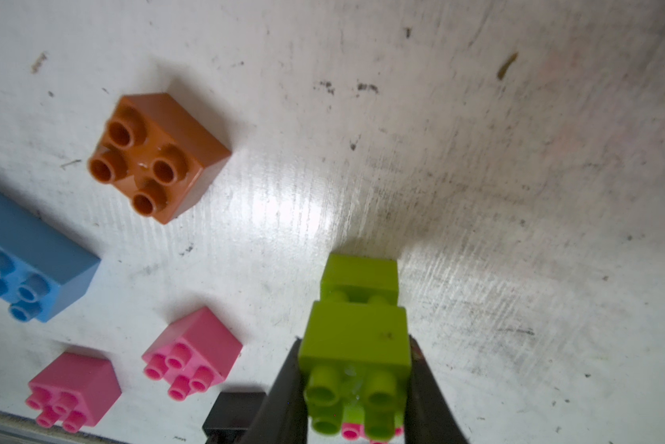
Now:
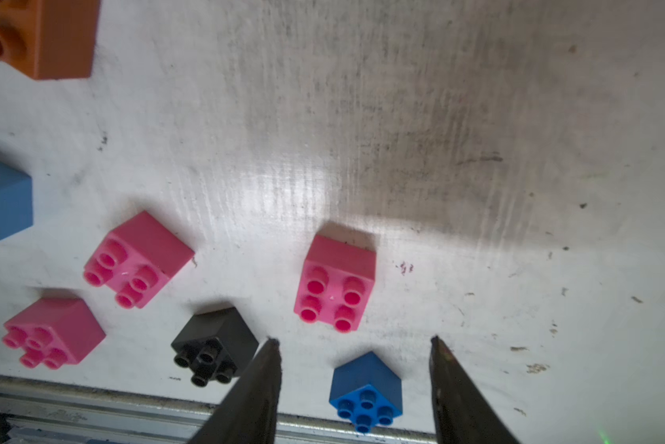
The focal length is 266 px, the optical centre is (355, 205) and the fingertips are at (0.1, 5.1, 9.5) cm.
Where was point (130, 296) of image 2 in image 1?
[182, 390]
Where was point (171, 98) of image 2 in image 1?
[266, 235]
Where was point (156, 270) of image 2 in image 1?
[214, 371]
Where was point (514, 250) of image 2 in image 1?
[526, 394]
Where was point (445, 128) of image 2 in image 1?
[495, 305]
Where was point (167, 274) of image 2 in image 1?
[222, 374]
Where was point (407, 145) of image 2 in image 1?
[461, 309]
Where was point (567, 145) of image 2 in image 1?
[586, 335]
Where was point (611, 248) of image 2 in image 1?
[601, 406]
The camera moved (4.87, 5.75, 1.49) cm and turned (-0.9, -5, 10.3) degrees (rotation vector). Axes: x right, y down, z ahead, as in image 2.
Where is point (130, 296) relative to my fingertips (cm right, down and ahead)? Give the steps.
Match in image 1: (182, 390)
Lens distortion: small
Corrected for the turn = (182, 390) rotated by (0.9, 5, -10.3) degrees = (248, 400)
Disparity in x = 248 − 130 = 118 px
Pixels from centre = 248 − 355 = -107 px
Depth = (focal length × move right − pixels from centre × move ahead) ÷ disparity = (266 × 4.87 − (-107) × 1.49) ÷ 118 = (1295.42 − (-159.43)) ÷ 118 = 1454.85 ÷ 118 = 12.3 cm
Right of the camera ≈ -10.5 cm
Down from the camera ≈ 4.0 cm
Offset = (right, down, depth) − fingertips = (-10.5, 4.0, 12.3) − (0.1, 5.1, 9.5) = (-10.6, -1.1, 2.8) cm
Is that point where the fingertips would close? no
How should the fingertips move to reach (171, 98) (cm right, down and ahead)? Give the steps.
Match in image 1: (266, 235)
Lens distortion: small
Corrected for the turn = (266, 235) rotated by (0.9, 5, -10.3) degrees = (297, 243)
Disparity in y = 243 − 98 = 145 px
Pixels from centre = 243 − 205 = 38 px
Depth = (focal length × move down − pixels from centre × move ahead) ÷ disparity = (266 × 5.75 − 38 × 1.49) ÷ 145 = (1529.5 − 56.62) ÷ 145 = 1472.88 ÷ 145 = 10.2 cm
Right of the camera ≈ -7.2 cm
Down from the camera ≈ -3.8 cm
Offset = (right, down, depth) − fingertips = (-7.2, -3.8, 10.2) − (0.1, 5.1, 9.5) = (-7.3, -8.9, 0.7) cm
Is that point where the fingertips would close? no
